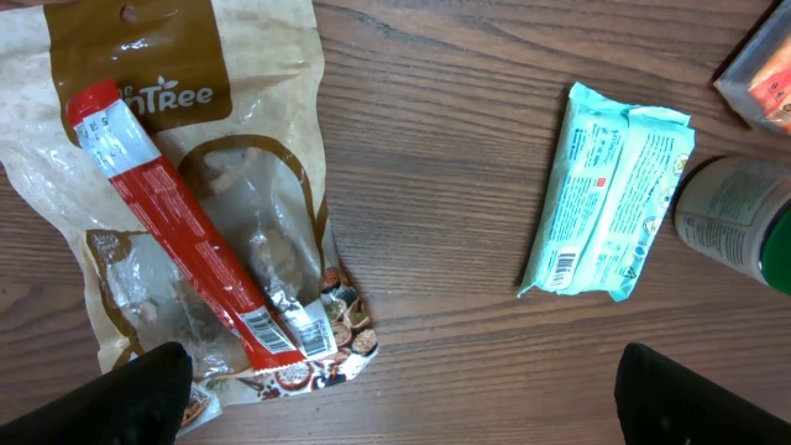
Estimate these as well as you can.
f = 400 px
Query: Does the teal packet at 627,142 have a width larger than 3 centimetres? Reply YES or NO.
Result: YES.
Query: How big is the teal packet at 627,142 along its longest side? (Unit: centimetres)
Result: 11.6 centimetres.
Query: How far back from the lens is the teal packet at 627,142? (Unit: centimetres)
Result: 21.8 centimetres.
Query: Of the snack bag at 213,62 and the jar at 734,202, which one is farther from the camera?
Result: The jar.
